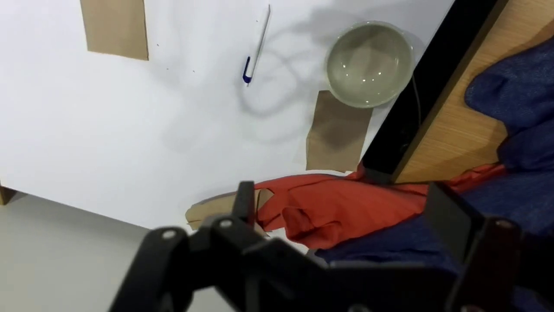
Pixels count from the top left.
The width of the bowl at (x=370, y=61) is 12.9 cm.
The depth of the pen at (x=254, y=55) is 53.5 cm.
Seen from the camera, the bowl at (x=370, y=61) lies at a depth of 52.0 cm.
